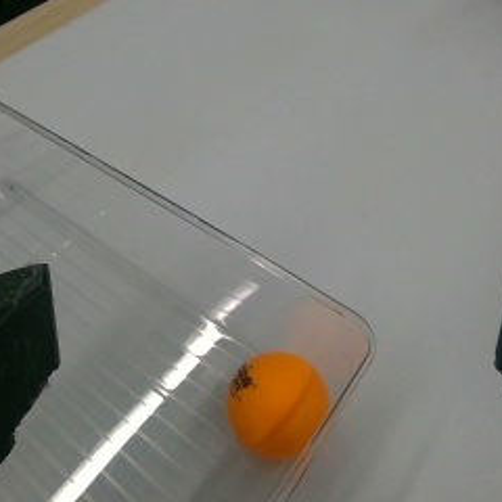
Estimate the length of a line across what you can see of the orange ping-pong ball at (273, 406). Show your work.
Actual size: about 3.9 cm
Opposite edges: (246, 448), (305, 360)
Size in the image = sqrt((305 - 246)^2 + (448 - 360)^2) = 106 px
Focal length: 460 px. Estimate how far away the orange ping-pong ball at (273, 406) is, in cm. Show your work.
Distance = focal length * actual size / size in the image = 460 * 3.9 / 106 = 16.9 cm
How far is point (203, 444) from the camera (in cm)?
19.9
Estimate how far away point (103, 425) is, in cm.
20.7
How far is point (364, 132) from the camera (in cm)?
31.7
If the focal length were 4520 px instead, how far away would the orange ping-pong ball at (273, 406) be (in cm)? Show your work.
Distance = focal length * actual size / size in the image = 4520 * 3.9 / 106 = 166.3 cm
